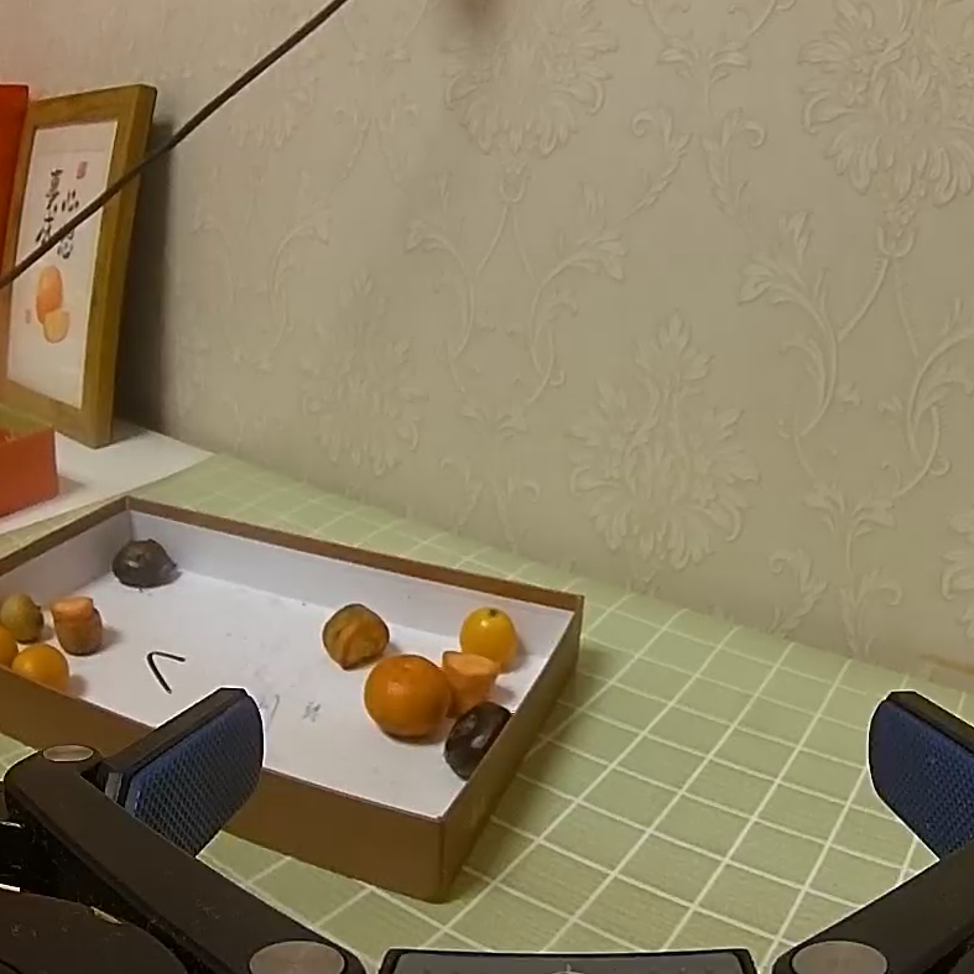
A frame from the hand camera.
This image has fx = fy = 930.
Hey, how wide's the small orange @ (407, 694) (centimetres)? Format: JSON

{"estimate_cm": 4.3}

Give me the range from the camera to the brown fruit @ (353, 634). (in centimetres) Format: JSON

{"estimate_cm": 49.4}

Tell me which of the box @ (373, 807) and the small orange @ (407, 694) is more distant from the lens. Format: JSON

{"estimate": "small orange"}

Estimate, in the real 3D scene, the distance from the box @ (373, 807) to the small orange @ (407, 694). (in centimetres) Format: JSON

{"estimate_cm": 10.5}

